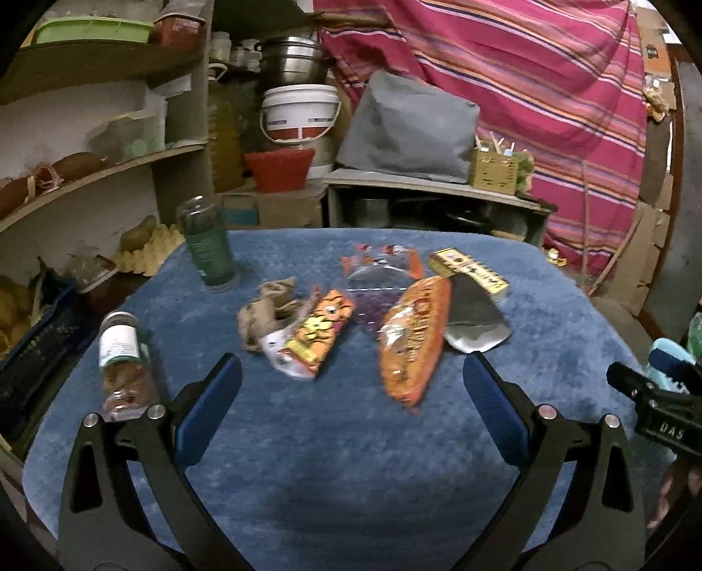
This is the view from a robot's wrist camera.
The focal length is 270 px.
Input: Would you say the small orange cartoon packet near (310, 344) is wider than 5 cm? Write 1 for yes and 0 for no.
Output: 0
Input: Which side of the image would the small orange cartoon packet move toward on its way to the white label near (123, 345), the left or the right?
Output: left
